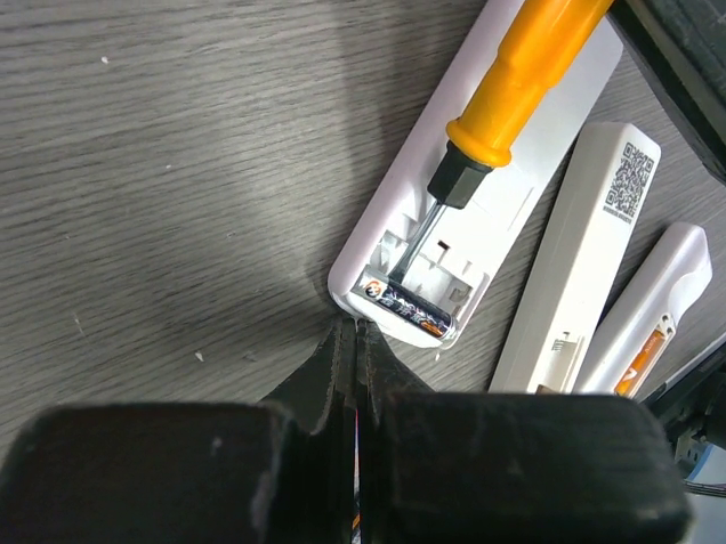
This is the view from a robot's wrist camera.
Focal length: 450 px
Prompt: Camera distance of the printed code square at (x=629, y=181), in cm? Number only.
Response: 18.3

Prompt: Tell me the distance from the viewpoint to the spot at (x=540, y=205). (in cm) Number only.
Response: 19.0

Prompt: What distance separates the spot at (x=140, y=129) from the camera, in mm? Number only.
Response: 105

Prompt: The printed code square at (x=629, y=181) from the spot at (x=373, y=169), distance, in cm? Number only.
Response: 11.4

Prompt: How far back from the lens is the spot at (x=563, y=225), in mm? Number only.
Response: 186

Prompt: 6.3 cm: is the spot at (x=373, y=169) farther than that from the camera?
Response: Yep.

